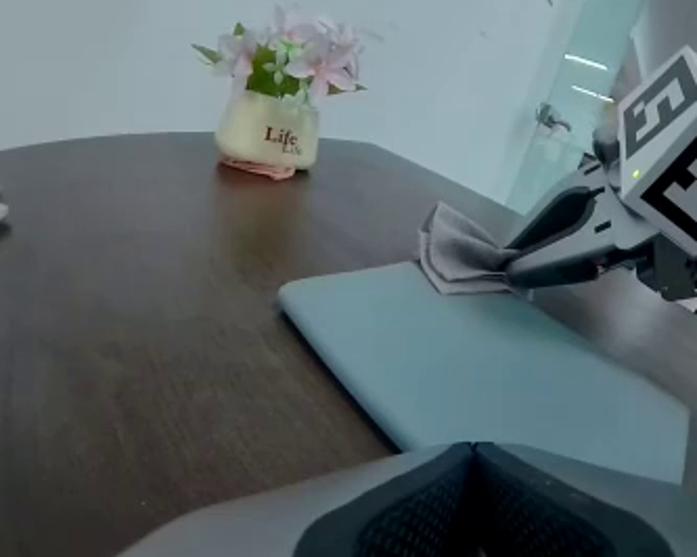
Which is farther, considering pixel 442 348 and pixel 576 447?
pixel 442 348

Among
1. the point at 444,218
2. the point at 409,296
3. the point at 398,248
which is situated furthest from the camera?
the point at 398,248

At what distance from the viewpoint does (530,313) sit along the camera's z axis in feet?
0.67

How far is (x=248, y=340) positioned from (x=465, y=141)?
1025mm

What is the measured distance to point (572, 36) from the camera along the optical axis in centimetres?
90.6

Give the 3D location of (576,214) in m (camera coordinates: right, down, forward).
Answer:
(0.172, -0.054, 0.200)

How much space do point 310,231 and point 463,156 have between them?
35.21 inches

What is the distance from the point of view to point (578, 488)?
5.6 centimetres

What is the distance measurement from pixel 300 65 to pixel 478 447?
0.36m

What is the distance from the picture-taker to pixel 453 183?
23.22 inches

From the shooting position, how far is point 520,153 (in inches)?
44.00

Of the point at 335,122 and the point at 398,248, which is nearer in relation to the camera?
the point at 398,248

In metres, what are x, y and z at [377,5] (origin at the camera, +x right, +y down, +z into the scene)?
(0.014, -0.586, 0.584)

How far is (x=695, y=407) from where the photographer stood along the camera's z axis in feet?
0.44

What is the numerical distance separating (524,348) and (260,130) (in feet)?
1.21

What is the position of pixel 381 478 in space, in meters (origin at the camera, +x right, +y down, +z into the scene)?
(0.006, 0.055, 0.080)

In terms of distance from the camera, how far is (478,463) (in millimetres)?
90

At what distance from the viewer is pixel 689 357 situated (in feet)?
0.63

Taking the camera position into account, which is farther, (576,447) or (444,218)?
(444,218)

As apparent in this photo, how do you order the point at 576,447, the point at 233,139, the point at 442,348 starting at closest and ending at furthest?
the point at 576,447 → the point at 442,348 → the point at 233,139

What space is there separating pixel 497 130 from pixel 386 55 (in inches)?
23.04

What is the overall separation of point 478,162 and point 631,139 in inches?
41.11

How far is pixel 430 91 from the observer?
786mm
